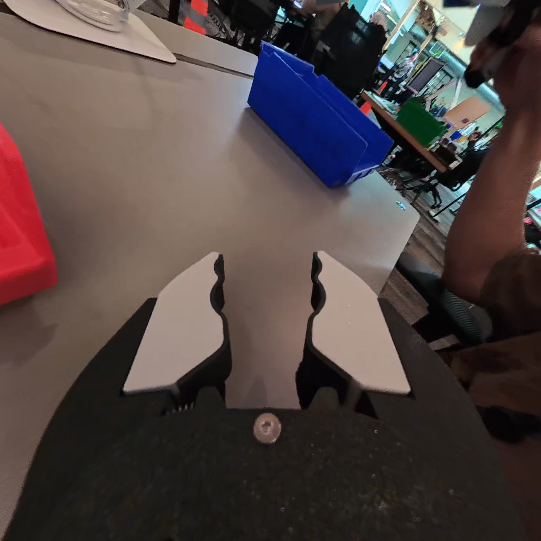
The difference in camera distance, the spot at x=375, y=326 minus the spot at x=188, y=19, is -143.2 cm.
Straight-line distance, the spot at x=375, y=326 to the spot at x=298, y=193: 34.9 cm.
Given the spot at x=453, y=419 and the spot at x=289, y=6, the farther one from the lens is the spot at x=289, y=6.
